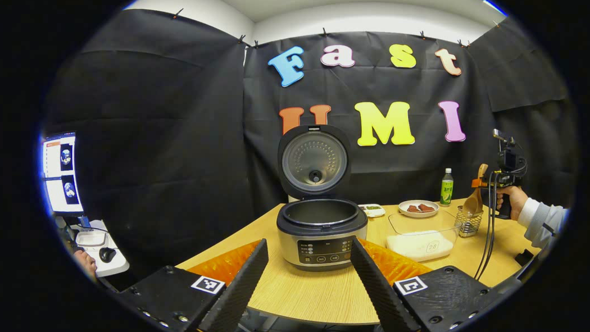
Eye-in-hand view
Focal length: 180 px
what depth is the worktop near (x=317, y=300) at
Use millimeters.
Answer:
Around 250 mm.
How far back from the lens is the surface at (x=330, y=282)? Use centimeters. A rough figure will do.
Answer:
Around 31 cm.
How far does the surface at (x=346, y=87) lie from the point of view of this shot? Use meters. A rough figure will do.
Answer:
Around 0.97 m.
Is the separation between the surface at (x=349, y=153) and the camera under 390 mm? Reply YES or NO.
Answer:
NO.
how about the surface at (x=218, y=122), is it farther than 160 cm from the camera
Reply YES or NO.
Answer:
NO.
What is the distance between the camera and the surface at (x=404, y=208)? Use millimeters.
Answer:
Around 697 mm.
